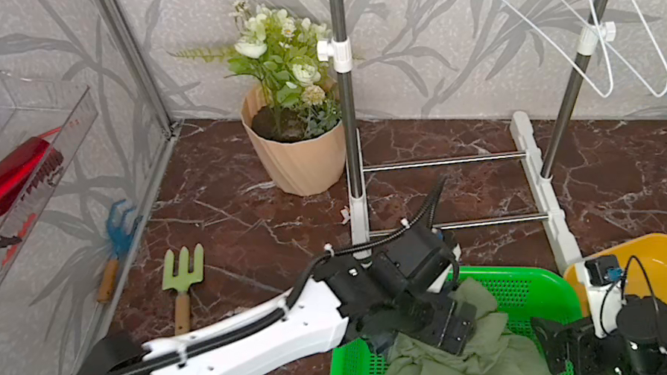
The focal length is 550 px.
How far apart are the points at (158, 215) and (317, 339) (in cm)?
68.1
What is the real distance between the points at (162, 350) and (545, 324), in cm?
43.5
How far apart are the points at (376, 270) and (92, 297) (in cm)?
66.0
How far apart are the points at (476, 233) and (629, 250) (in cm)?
27.0
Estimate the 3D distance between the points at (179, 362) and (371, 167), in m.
0.711
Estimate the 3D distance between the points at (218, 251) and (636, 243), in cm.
75.4
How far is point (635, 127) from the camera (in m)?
1.229
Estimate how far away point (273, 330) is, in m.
0.496
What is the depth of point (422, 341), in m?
0.700
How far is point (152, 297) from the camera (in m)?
0.962
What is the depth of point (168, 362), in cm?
44.1
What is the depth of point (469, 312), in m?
0.719
